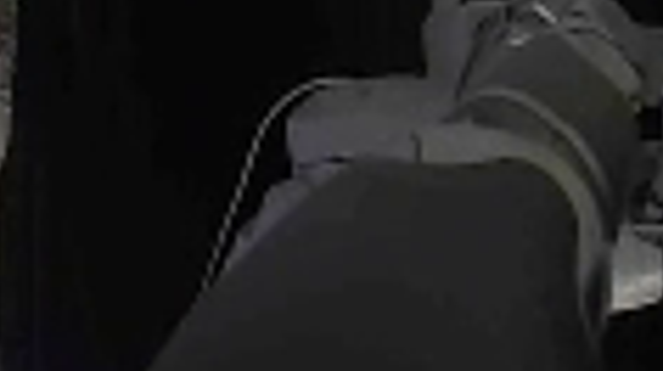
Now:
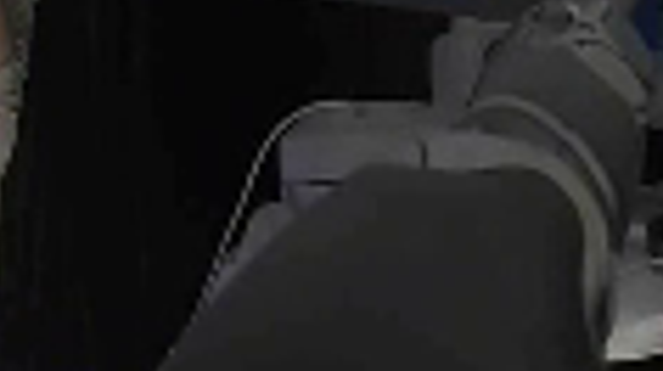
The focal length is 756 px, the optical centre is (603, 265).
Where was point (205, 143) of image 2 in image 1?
[195, 115]
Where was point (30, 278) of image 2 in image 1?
[31, 269]
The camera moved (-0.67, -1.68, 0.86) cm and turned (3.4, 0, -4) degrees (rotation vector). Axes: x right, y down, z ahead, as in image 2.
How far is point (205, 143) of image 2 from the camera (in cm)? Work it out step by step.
Same point in image 1: (195, 115)
Lens distortion: too large to triangulate
Estimated depth ~ 124.3 cm
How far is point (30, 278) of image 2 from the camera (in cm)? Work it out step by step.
Same point in image 1: (31, 269)
Lens distortion: too large to triangulate
Estimated depth ~ 121.6 cm
